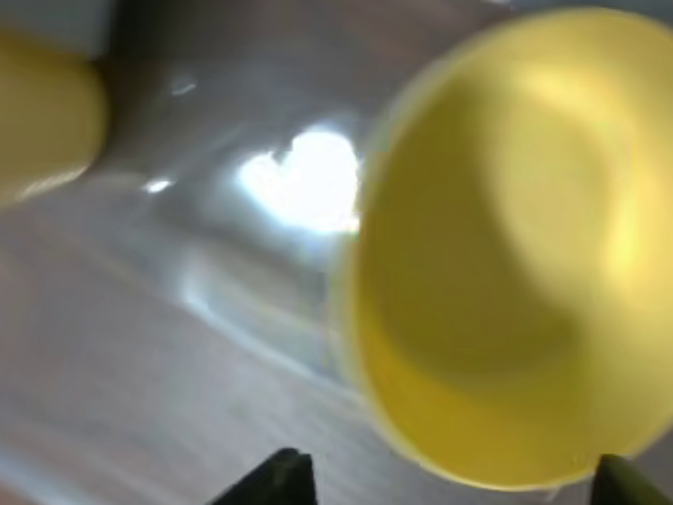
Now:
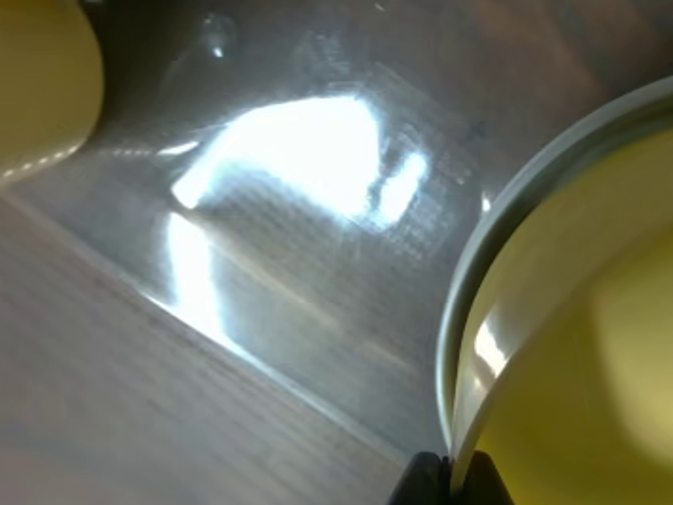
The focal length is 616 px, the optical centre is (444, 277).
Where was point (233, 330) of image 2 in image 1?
[215, 301]
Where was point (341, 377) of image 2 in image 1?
[301, 330]
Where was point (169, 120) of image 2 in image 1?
[154, 142]
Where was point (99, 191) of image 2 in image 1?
[106, 203]
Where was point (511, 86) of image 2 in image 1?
[397, 88]
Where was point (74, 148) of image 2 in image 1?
[86, 170]
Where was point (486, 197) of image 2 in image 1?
hidden
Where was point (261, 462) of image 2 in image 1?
[246, 411]
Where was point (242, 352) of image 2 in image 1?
[223, 319]
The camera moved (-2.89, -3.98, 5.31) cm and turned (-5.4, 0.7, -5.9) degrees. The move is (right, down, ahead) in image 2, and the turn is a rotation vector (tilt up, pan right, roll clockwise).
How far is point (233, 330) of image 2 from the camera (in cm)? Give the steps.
Same point in image 1: (215, 301)
Lens distortion: small
Without the rotation = (215, 301) rotated by (5.4, -0.7, 5.9) degrees = (208, 219)
Disparity in y = 219 - 330 = -111 px
Pixels from centre = 219 - 277 = -58 px
Depth = (focal length · move down - pixels from centre · move ahead) / disparity = (616 · (-3.98) - (-58) · 5.31) / (-111) = (-2451.68 - (-307.98)) / (-111) = -2143.7 / (-111) = 19.3 cm
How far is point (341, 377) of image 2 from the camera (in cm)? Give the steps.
Same point in image 1: (301, 330)
Lens distortion: small
Without the rotation = (301, 330) rotated by (5.4, -0.7, 5.9) degrees = (292, 257)
Disparity in y = 257 - 377 = -120 px
Pixels from centre = 257 - 277 = -20 px
Depth = (focal length · move down - pixels from centre · move ahead) / disparity = (616 · (-3.98) - (-20) · 5.31) / (-120) = (-2451.68 - (-106.2)) / (-120) = -2345.48 / (-120) = 19.5 cm
